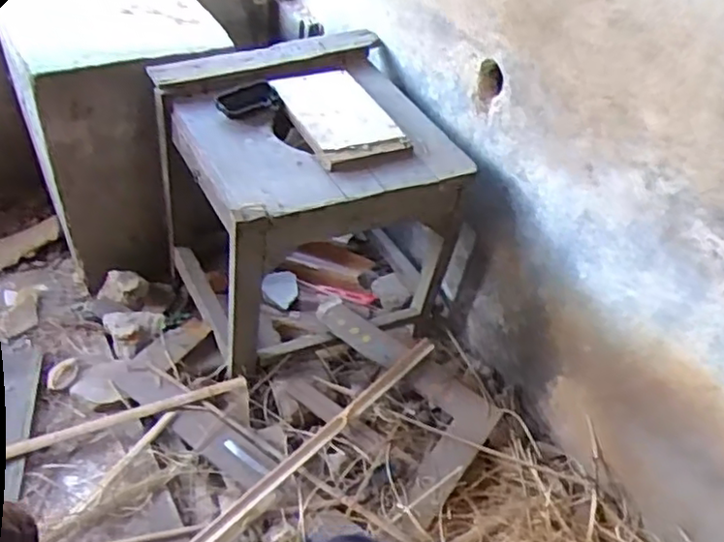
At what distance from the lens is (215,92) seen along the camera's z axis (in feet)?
3.790

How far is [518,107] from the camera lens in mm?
1080

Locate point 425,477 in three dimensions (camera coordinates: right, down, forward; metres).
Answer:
(0.108, 0.348, 1.141)

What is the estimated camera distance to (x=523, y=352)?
1.255 m

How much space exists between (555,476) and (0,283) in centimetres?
113.9

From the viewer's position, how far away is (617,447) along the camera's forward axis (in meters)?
1.127

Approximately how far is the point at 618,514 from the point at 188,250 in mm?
944

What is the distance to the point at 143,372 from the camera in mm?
1213

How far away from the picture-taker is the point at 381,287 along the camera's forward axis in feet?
4.970

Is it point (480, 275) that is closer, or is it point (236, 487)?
point (236, 487)

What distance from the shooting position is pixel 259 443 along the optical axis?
1.153 metres

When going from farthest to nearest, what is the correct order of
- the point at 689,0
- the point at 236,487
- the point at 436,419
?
the point at 436,419
the point at 236,487
the point at 689,0

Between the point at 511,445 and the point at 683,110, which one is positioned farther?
the point at 511,445

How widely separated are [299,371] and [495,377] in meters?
0.389

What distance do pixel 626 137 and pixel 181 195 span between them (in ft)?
2.677

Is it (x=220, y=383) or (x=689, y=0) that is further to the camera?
(x=220, y=383)

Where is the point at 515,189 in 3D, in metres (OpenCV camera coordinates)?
(0.251, -0.134, 1.110)

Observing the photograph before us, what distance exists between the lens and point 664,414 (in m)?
1.019

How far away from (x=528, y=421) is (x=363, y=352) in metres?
0.339

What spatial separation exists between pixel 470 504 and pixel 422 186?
0.535 meters

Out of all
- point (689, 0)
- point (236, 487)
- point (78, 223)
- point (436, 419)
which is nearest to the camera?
point (689, 0)

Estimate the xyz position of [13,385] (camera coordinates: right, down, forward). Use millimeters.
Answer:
(-629, 207, 1222)

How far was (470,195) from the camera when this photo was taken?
3.645 ft
